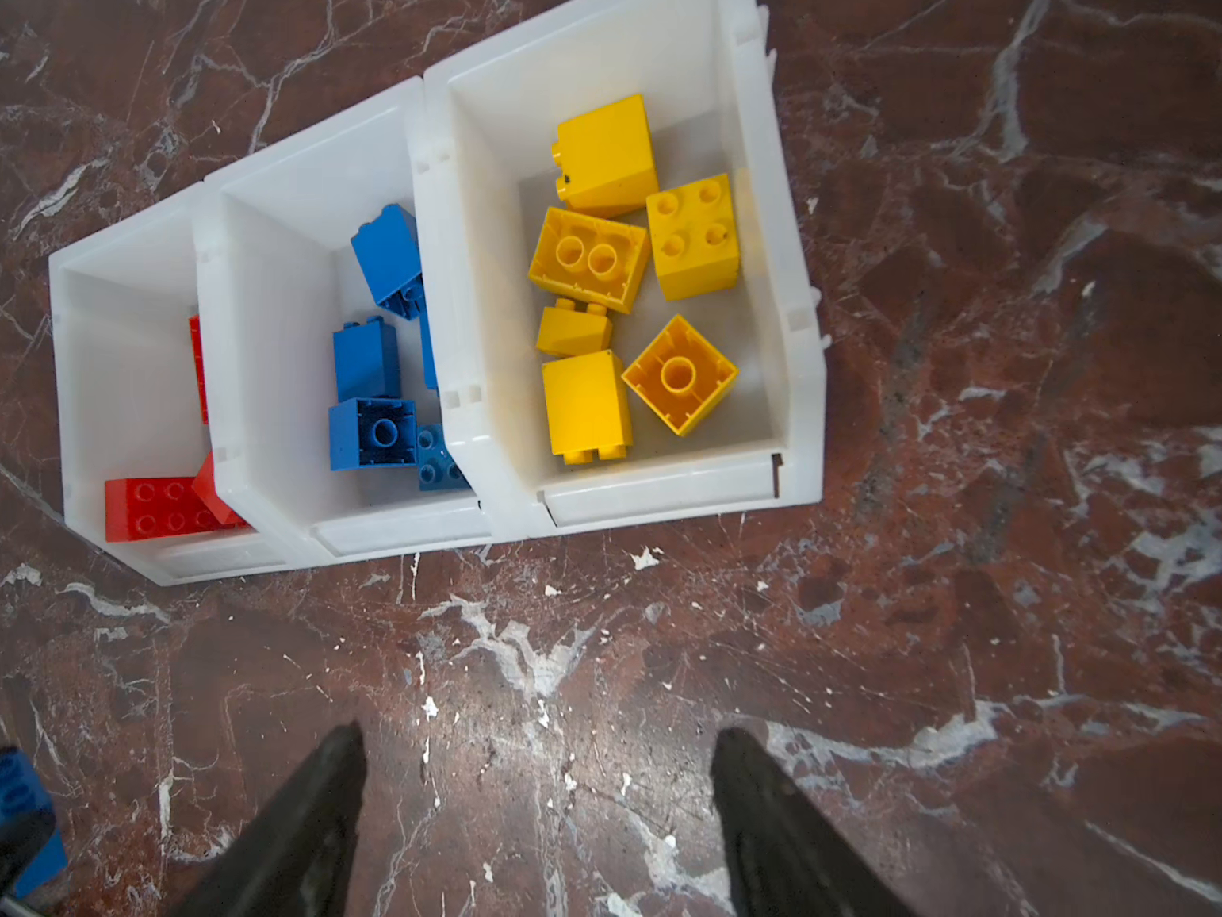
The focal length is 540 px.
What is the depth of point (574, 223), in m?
0.25
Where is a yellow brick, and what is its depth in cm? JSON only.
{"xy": [679, 376], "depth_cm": 21.8}
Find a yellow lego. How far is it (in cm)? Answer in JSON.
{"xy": [600, 151], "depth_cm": 23.4}
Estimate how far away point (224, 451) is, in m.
0.25
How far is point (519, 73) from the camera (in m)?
0.21
